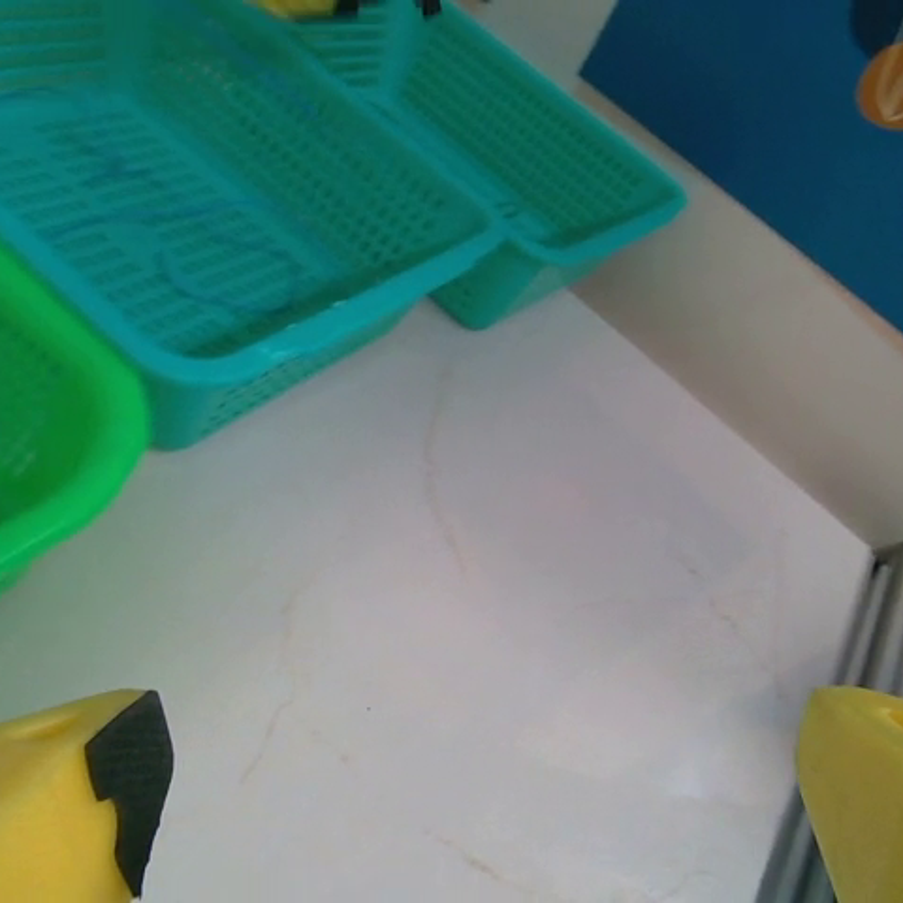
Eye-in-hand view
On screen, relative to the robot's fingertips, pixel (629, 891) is lower.
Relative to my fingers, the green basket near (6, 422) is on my left.
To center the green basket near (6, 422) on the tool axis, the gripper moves 7.7 in to the left and 2.0 in down.
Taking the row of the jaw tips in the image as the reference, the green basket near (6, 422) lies above it.
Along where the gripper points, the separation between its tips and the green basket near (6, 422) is 8.3 in.
